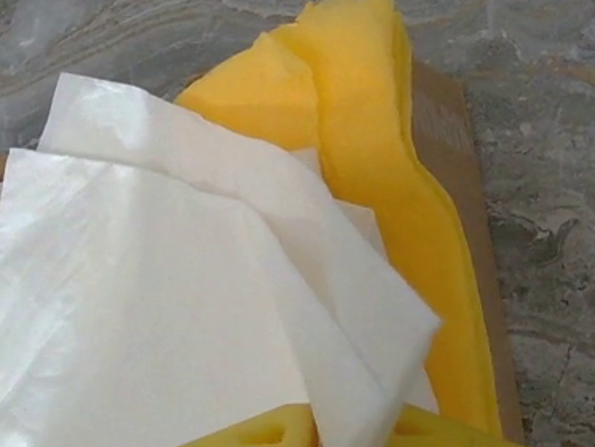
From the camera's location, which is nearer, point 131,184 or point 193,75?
point 131,184

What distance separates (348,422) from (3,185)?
0.17 metres

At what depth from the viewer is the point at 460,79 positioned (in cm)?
18.2

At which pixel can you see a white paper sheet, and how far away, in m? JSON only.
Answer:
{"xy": [123, 337], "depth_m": 0.184}

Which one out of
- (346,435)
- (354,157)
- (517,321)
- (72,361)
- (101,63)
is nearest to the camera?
(346,435)

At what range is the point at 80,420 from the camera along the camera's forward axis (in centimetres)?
19.5

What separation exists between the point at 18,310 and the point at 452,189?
147mm

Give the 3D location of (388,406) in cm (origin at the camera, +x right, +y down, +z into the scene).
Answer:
(1.1, 2.2, 7.5)

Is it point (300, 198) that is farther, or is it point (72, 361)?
point (72, 361)

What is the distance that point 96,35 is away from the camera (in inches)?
11.21

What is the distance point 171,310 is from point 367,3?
0.10 meters

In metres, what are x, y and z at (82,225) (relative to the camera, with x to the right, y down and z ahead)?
(-0.066, 0.001, 0.194)

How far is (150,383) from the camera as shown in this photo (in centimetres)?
17.8

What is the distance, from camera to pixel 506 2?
0.574 feet

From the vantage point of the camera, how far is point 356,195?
0.12 meters

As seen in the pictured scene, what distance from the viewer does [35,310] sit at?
206 millimetres

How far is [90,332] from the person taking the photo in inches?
7.58

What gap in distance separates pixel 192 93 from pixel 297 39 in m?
0.04
